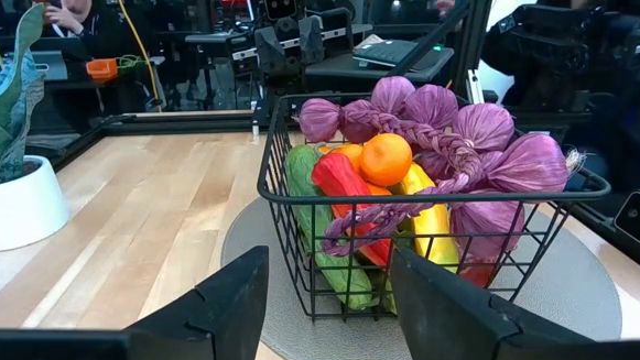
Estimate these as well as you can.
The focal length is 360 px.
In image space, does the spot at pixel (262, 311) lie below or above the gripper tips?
Below
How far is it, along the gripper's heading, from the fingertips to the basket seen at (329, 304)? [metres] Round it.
0.16 metres
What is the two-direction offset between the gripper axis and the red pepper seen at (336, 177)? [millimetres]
18 millimetres to the right / 23 millimetres down
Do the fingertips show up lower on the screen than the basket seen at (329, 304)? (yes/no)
No
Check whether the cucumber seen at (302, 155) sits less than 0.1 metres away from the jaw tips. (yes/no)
No
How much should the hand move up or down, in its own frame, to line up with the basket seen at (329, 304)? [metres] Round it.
0.13 metres down
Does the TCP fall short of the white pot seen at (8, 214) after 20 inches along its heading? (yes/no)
No
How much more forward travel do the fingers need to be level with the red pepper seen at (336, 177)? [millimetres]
174 millimetres
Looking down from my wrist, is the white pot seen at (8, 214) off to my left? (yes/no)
Yes
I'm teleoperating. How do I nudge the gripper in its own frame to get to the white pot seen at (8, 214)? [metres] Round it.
0.31 metres to the left / 0.08 metres down / 0.24 metres forward
